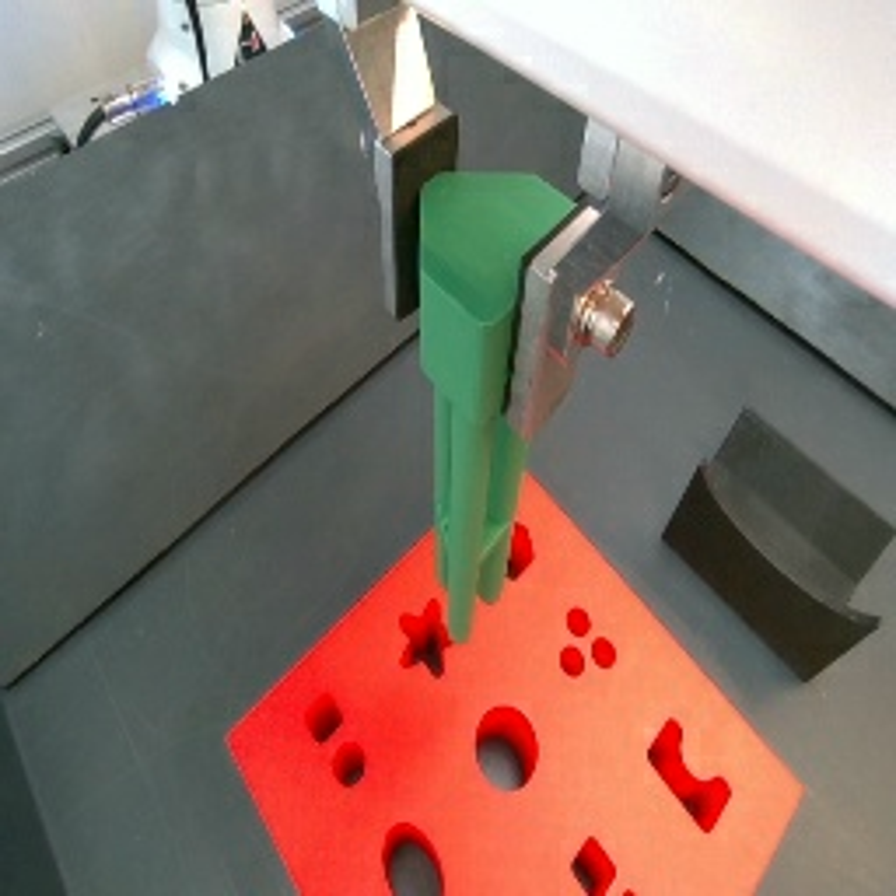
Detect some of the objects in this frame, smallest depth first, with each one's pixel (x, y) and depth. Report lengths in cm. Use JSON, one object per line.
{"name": "red board with holes", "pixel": [572, 747], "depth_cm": 30.3}
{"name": "black curved block", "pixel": [761, 523], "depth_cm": 41.8}

